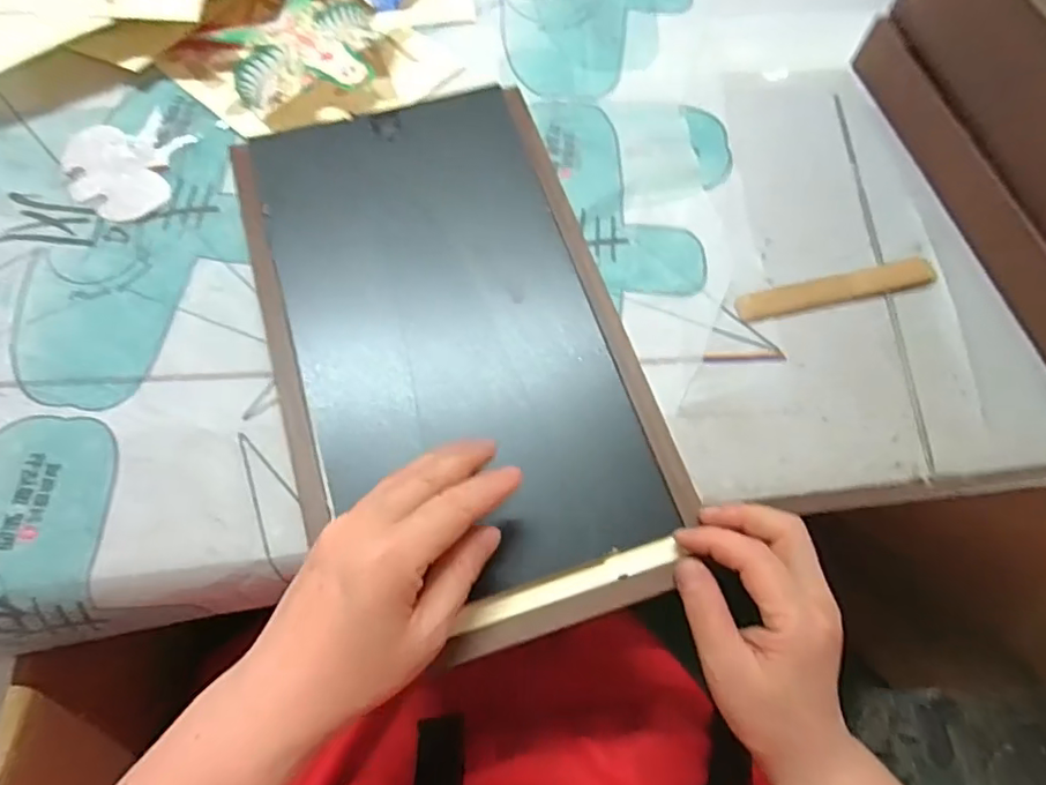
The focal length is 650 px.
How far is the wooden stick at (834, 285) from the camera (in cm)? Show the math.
Edge pixels: (736, 311), (934, 268)
Physical size ≈ 13.9 cm
Size in the image = √((934 − 736)² + (311 − 268)²) = 203 px
Depth = focal length × physical size ÷ size in the image = 650 × 13.9 ÷ 203 = 44.5 cm
